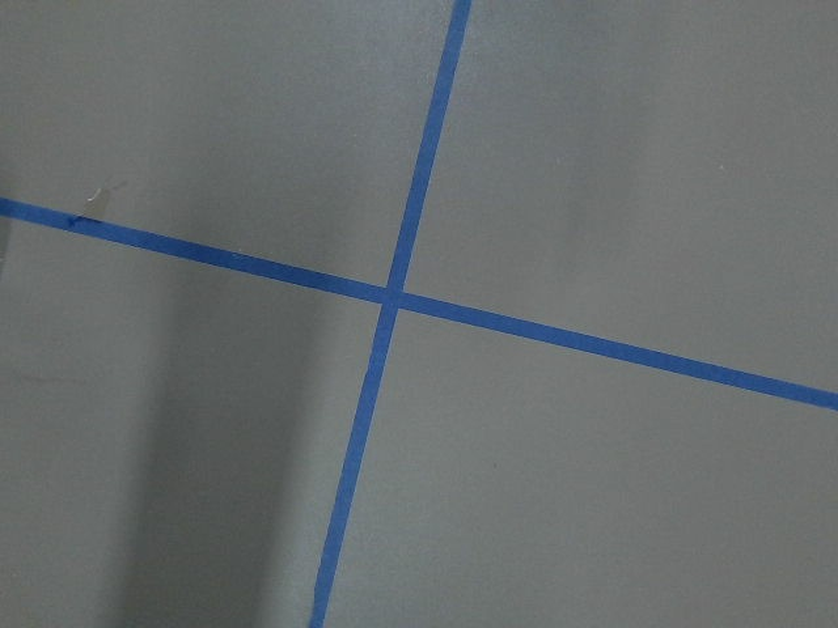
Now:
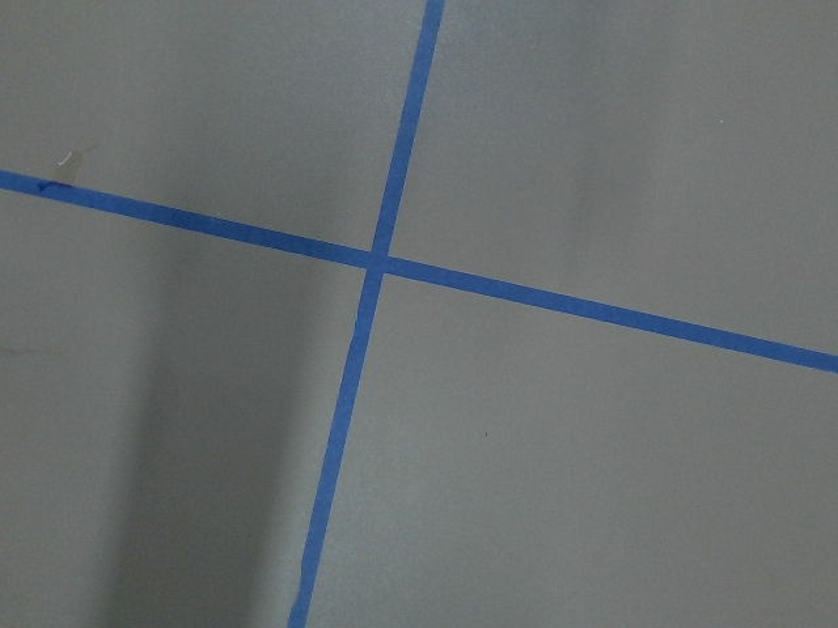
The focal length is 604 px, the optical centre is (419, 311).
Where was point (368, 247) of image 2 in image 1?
[384, 284]
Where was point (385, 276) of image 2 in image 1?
[400, 311]
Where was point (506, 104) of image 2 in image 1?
[516, 148]
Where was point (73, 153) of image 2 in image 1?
[102, 190]
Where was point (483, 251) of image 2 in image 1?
[494, 288]
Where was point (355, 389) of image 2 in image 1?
[369, 419]
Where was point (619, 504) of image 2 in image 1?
[623, 534]
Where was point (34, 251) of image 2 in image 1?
[62, 284]
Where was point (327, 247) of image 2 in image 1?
[345, 283]
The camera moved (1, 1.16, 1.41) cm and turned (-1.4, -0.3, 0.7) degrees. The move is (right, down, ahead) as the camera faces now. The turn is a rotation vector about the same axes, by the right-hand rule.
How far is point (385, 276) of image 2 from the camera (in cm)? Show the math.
In image 1: (400, 311)
Lens distortion: small
Without the rotation = (400, 311) rotated by (1.4, 0.3, -0.7) degrees = (403, 296)
Shift in y = 296 - 276 = 20 px
Pixels from centre = 296 - 311 = -15 px
Depth = (focal length * move down - pixels from centre * move ahead) / shift = (604 * 1.16 - (-15) * 1.41) / 20 = (700.64 - (-21.15)) / 20 = 721.79 / 20 = 36.1 cm
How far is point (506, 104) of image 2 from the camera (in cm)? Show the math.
In image 1: (516, 148)
Lens distortion: small
Without the rotation = (516, 148) rotated by (1.4, 0.3, -0.7) degrees = (518, 131)
Shift in y = 131 - 104 = 27 px
Pixels from centre = 131 - 311 = -180 px
Depth = (focal length * move down - pixels from centre * move ahead) / shift = (604 * 1.16 - (-180) * 1.41) / 27 = (700.64 - (-253.8)) / 27 = 954.44 / 27 = 35.3 cm
